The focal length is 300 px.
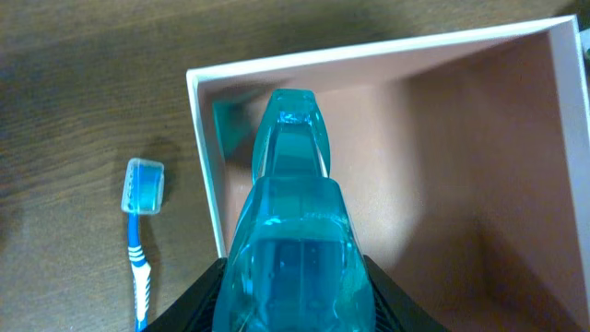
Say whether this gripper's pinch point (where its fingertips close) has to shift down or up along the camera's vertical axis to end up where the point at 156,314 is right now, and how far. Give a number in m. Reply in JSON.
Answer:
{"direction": "down", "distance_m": 0.074}

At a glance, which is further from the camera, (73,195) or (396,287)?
(73,195)

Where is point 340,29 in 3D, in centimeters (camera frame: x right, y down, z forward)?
(3.4, -10.6, 22.9)

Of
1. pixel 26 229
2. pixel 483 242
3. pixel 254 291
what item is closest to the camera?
pixel 254 291

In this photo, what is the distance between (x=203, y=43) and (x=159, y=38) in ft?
0.10

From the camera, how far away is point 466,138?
235 mm

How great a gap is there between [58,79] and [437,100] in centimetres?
28.1

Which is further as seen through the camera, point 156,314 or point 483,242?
point 483,242

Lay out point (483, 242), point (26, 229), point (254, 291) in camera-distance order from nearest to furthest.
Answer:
point (254, 291) < point (26, 229) < point (483, 242)

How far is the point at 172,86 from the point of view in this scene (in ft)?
0.70

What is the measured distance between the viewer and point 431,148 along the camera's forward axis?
0.24 meters

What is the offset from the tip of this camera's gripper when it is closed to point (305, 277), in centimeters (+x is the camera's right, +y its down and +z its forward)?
(0.3, -1.0, -3.2)

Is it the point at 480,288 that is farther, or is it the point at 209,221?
the point at 480,288

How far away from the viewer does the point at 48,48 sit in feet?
0.67

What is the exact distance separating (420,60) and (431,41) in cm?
3.0

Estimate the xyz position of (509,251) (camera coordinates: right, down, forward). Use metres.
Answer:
(0.153, 0.061, 0.213)

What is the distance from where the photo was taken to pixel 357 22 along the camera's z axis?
0.756 feet

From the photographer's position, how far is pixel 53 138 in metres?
0.21

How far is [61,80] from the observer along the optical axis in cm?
20.6

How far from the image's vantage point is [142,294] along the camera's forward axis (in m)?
0.21

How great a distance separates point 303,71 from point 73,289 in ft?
0.71

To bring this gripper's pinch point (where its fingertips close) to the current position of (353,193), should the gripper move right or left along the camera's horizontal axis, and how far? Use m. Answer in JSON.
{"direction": "right", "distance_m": 0.047}

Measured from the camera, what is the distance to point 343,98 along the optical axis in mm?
237

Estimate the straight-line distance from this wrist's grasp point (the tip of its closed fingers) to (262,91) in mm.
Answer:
129

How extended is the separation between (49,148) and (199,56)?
0.401ft

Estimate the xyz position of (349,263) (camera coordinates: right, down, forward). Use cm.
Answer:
(1.2, 2.2, 6.8)

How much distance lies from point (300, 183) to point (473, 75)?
0.645ft
